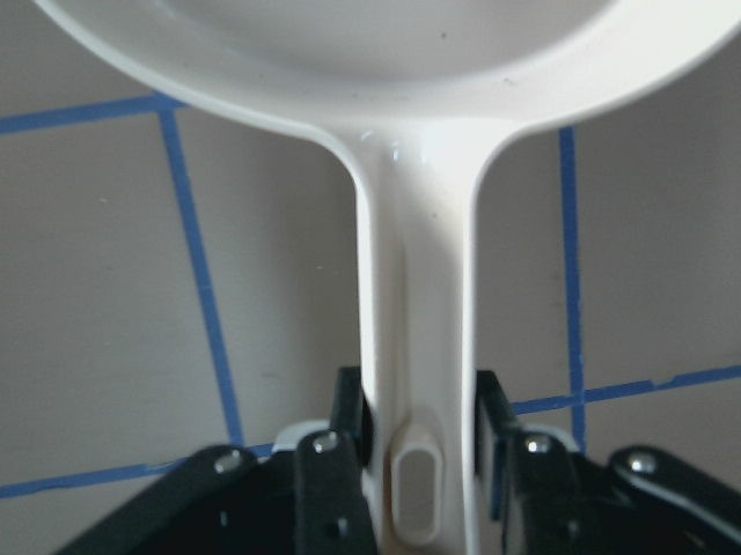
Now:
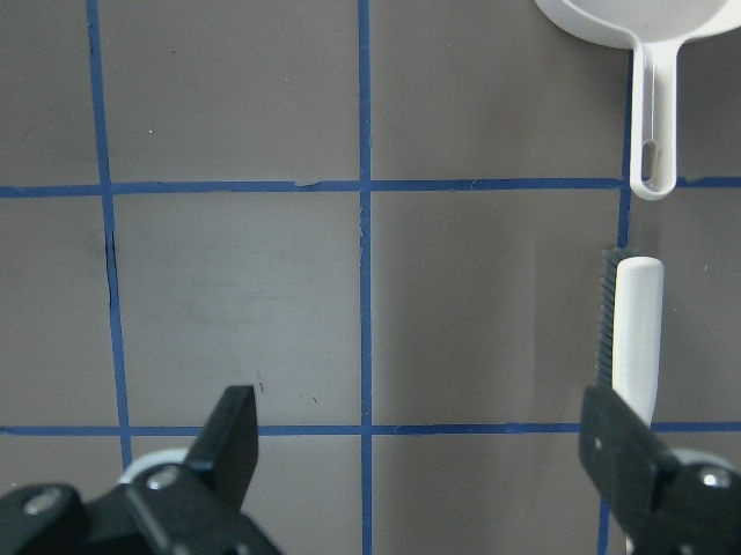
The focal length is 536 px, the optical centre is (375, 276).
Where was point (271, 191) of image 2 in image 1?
[93, 483]
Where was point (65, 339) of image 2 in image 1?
out of view
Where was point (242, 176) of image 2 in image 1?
[47, 471]
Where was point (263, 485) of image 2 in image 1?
out of view
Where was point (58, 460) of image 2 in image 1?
out of view
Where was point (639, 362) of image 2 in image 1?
out of view
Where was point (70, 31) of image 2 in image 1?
out of view
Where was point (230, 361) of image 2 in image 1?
out of view
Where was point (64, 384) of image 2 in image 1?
out of view
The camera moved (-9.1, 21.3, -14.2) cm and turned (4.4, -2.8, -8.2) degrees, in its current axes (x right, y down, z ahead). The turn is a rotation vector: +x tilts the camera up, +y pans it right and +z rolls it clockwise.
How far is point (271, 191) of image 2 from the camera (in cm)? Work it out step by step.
In image 1: (93, 483)
Lens distortion: small
Corrected for the turn = (93, 483) rotated by (-4.4, 2.8, 8.2) degrees = (88, 484)
Disparity in y = 484 - 191 = 293 px
Pixels from centre = 484 - 276 = 208 px
Depth = (focal length * move down - pixels from centre * move ahead) / disparity = (536 * 21.3 - 208 * (-14.2)) / 293 = (11416.8 - (-2953.6)) / 293 = 14370.4 / 293 = 49.0 cm
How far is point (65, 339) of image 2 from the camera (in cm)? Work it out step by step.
In image 1: out of view, so can't triangulate
Estimated depth ~ 50.7 cm
